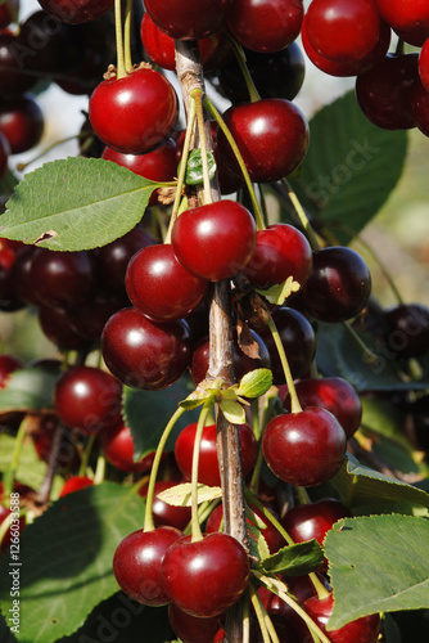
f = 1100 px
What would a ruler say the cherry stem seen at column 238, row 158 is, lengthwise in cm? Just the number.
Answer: 3.3
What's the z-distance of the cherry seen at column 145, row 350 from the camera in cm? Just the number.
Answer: 26.0
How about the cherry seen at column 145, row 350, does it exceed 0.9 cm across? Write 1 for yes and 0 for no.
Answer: 1
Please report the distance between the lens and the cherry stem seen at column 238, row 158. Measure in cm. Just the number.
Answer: 24.8
